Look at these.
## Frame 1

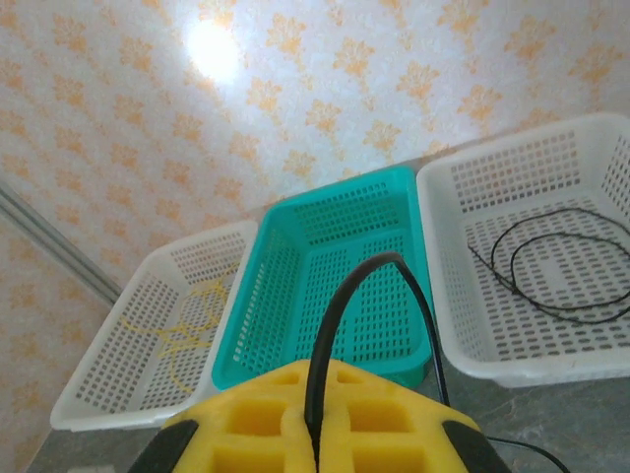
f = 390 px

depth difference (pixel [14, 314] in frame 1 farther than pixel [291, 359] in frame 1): 17.8 centimetres
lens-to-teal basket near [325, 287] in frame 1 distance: 62.7 centimetres
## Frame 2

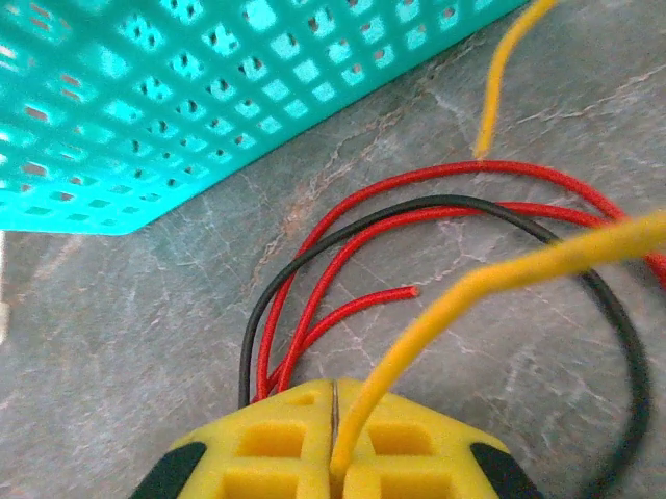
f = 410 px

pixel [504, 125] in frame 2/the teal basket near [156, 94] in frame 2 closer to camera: The teal basket near [156, 94] in frame 2
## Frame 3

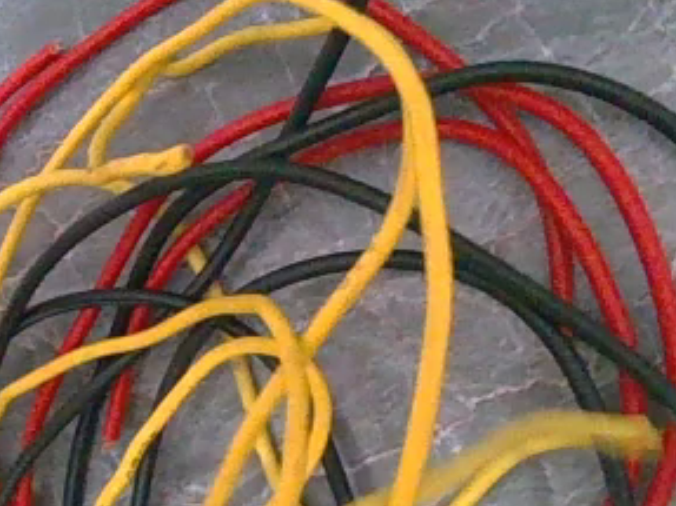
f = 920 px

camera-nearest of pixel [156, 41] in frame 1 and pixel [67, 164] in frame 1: Pixel [156, 41] in frame 1
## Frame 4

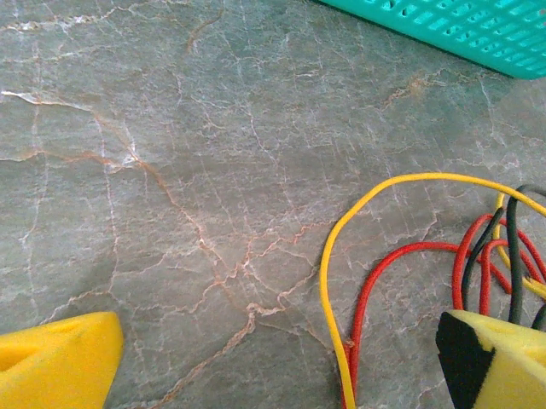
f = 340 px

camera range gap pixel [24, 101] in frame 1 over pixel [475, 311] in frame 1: 15.2 centimetres
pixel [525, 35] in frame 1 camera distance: 47.8 centimetres
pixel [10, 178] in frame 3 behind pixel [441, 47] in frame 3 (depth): 2.9 centimetres
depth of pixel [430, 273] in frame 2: 11.9 centimetres
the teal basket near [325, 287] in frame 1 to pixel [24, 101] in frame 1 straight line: 57.6 centimetres
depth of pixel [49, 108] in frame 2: 9.0 centimetres
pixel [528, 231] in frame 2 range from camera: 10.7 centimetres
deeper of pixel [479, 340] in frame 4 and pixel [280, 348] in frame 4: Pixel [280, 348] in frame 4
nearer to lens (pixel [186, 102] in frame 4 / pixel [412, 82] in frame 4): Pixel [186, 102] in frame 4
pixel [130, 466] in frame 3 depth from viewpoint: 16.5 centimetres
